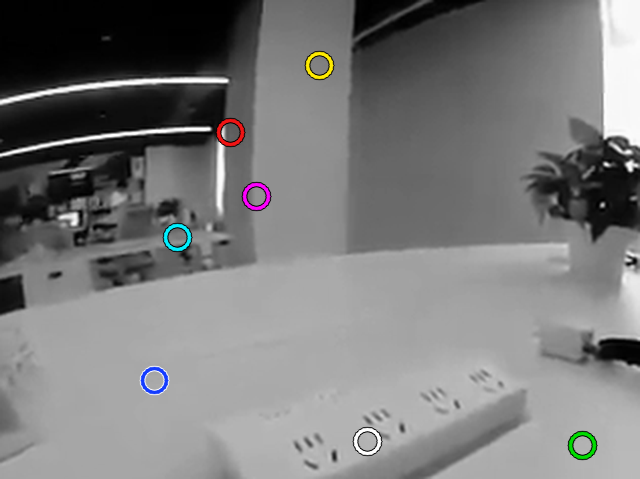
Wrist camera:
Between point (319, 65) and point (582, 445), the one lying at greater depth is point (319, 65).
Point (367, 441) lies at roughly 0.21 m from the camera.
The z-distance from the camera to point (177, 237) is 2.71 m.
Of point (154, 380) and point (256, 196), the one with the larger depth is point (256, 196).
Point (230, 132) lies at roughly 3.33 m from the camera.
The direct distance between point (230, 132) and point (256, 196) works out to 0.74 m.
